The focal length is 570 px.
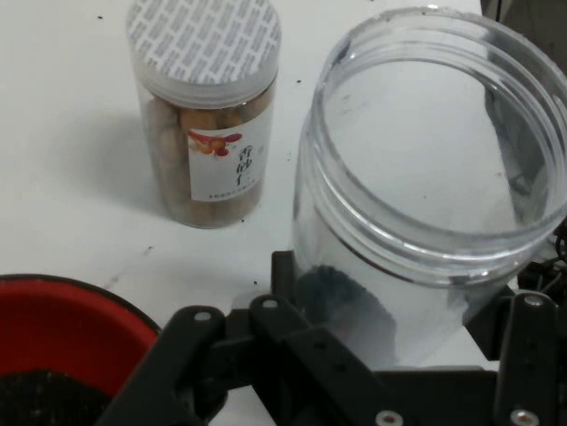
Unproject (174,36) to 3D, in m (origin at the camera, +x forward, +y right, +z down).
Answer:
(0.233, -0.044, -0.072)

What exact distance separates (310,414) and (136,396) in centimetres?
3.3

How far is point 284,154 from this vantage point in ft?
1.16

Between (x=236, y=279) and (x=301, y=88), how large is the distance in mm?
146

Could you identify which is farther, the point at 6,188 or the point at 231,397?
the point at 6,188

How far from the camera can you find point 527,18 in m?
1.29

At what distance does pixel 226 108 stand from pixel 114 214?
0.12m

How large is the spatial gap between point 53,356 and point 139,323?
56mm

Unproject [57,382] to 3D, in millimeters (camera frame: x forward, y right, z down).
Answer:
(261, -103, 77)

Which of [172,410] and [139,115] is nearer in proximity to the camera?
[172,410]

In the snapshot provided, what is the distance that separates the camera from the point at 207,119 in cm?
24.0

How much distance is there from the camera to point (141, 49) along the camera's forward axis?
226mm

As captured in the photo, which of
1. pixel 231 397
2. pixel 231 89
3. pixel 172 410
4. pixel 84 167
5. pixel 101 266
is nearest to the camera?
pixel 172 410

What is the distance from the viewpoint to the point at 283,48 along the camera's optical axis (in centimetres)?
40.1

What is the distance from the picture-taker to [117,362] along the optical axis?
0.25 metres

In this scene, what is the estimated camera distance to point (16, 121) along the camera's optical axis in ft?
1.14

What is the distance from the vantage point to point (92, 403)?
258 millimetres

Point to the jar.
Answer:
[434,216]
